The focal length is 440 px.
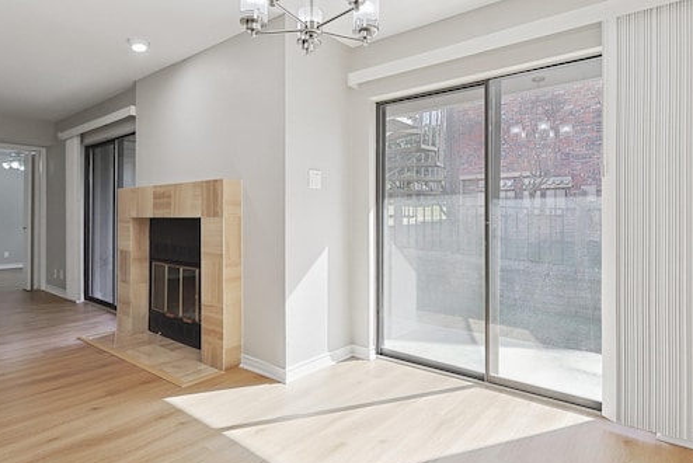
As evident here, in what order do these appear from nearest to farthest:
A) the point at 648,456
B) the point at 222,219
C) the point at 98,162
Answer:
the point at 648,456 < the point at 222,219 < the point at 98,162

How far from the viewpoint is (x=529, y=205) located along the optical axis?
2.82 metres

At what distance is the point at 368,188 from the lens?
3.47 m

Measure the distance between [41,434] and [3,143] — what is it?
568 cm

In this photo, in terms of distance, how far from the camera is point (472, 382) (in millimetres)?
3042

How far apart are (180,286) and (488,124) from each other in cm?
285

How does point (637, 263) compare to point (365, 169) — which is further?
point (365, 169)

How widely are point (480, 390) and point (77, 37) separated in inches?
156

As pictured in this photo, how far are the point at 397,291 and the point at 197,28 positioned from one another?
2532mm

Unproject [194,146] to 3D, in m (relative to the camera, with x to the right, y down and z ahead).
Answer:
(-1.31, -0.73, 3.66)

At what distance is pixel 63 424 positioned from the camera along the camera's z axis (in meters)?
2.37

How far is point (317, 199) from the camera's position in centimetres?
326

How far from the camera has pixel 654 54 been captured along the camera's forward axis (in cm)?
225

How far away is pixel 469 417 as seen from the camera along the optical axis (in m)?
2.55

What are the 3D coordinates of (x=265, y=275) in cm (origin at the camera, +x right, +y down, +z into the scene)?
(-59, 32, 314)

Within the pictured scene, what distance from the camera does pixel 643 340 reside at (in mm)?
2320

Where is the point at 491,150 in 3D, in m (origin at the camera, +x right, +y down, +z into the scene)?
(0.97, -0.54, 2.94)

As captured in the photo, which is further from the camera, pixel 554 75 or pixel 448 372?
pixel 448 372

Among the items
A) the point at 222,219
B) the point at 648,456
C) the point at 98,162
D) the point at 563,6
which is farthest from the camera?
the point at 98,162

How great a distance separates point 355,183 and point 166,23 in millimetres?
1840

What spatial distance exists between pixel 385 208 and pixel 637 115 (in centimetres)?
177

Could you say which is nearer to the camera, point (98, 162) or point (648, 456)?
point (648, 456)

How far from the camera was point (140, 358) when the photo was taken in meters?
3.39
